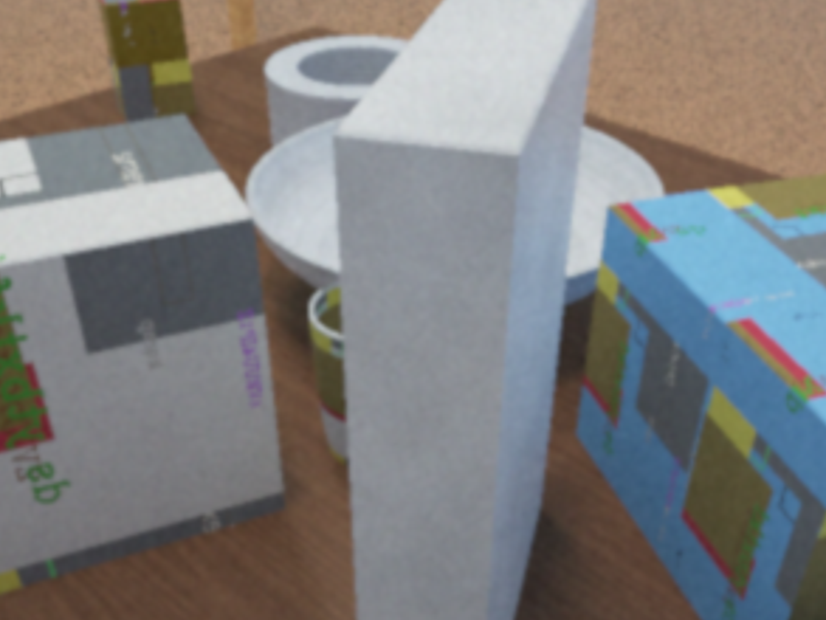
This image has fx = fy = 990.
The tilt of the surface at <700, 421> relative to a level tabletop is 90 deg.
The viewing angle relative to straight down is 58 deg.
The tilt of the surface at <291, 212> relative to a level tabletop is 46 deg.
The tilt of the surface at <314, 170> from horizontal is 53 deg.
